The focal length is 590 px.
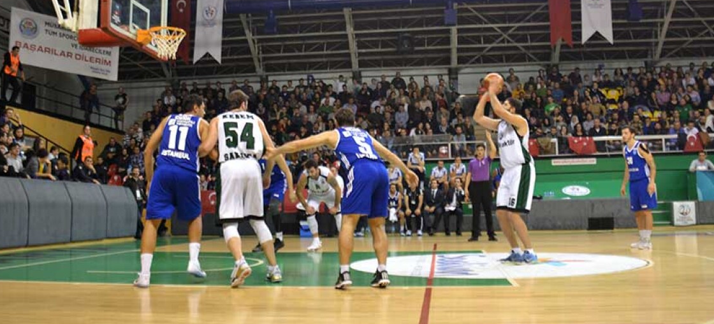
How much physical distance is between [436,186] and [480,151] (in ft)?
13.5

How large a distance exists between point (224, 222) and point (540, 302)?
126 inches

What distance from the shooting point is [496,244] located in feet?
38.0

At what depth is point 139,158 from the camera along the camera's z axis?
22306 millimetres

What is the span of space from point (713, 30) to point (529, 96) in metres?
9.69

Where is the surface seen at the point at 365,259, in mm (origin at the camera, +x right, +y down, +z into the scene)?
(128, 1434, 8720)

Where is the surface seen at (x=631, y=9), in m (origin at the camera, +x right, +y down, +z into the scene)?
(10.68, -5.95, 22.80)

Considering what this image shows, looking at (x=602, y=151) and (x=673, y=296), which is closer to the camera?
(x=673, y=296)

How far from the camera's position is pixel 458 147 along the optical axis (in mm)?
20893

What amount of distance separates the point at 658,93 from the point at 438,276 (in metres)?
21.9

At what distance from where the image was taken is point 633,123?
70.2ft

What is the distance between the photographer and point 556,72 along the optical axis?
88.2ft

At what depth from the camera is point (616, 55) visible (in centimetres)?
2882

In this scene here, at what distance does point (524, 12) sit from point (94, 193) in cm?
1975

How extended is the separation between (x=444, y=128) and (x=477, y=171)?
32.4ft

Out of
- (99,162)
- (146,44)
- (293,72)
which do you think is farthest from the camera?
(293,72)

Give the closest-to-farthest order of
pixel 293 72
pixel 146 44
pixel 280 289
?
pixel 280 289, pixel 146 44, pixel 293 72

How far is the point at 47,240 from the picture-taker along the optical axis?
12.0m

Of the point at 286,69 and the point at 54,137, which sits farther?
the point at 286,69

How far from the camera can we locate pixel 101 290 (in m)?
5.60

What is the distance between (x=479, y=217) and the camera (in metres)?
13.1

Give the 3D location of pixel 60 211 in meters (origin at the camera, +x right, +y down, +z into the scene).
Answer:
(-6.17, 1.02, 12.47)
